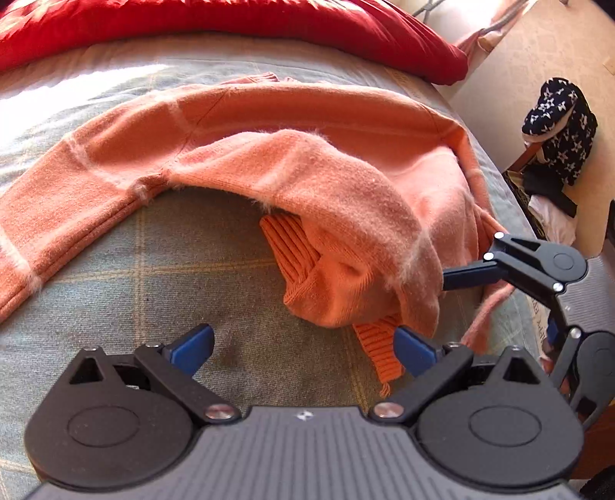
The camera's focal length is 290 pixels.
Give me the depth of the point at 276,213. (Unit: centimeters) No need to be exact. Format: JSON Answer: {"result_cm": 24}
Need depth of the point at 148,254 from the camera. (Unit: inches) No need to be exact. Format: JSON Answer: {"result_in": 7}
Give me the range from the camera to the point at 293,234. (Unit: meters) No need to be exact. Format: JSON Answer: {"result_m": 0.22}
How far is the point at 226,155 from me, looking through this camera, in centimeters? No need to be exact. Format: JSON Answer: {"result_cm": 18}
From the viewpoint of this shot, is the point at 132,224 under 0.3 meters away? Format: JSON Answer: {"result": true}
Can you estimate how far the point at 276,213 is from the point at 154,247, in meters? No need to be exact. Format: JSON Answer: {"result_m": 0.10}
